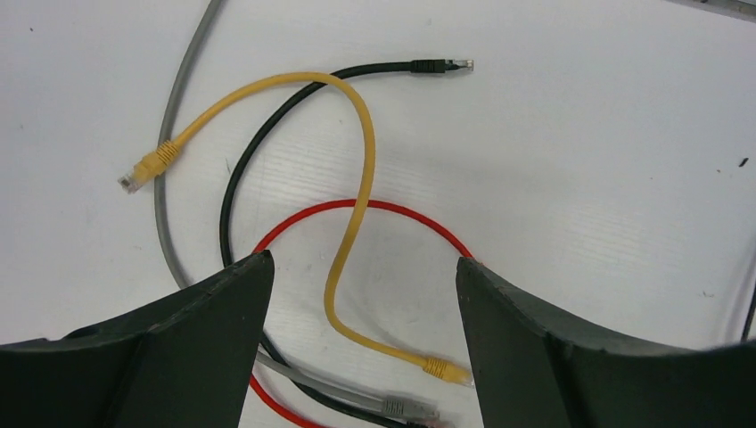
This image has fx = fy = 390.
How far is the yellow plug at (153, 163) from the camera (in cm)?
28.3
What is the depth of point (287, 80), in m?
0.272
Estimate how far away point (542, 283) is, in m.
0.292
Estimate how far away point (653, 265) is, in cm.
29.3
